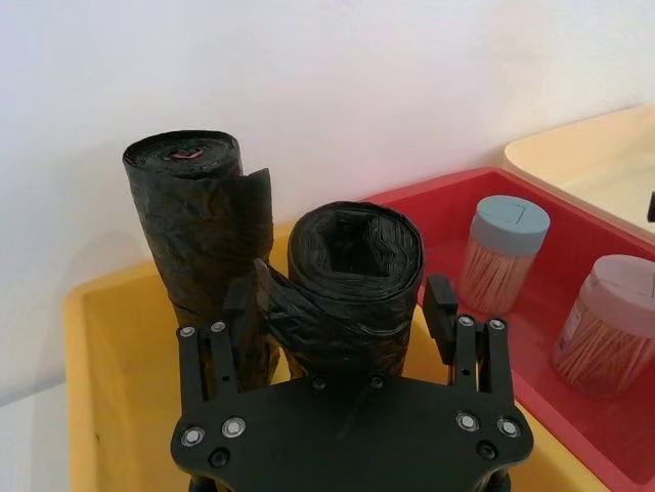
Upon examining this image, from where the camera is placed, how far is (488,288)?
0.971 ft

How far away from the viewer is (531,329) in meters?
0.30

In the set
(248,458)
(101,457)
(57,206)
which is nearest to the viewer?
(248,458)

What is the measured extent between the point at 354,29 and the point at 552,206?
0.20 meters

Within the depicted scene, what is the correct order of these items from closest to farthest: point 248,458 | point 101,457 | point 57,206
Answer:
point 248,458 < point 101,457 < point 57,206

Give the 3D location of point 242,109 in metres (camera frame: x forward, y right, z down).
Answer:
(0.250, -0.054, -0.081)

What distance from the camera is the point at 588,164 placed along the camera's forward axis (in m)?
0.47

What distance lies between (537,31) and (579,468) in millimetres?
341

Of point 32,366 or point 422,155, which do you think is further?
point 422,155

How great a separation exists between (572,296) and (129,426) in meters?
0.33

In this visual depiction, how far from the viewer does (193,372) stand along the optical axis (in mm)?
133

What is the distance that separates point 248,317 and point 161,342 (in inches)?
5.84

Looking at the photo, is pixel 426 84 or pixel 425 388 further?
pixel 426 84

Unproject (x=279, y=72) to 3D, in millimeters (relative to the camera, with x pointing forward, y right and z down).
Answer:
(254, -31, -106)

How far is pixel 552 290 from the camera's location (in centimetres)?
32.8

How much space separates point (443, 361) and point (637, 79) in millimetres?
509

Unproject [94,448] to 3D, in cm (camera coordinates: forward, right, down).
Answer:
(16.3, -9.6, 8.5)

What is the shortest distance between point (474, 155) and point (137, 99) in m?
0.29

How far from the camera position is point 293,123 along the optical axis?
27.4cm

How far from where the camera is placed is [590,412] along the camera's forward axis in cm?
24.9

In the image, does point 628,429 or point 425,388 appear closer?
point 425,388

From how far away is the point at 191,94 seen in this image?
23.0 centimetres

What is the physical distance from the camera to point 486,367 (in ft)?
0.45
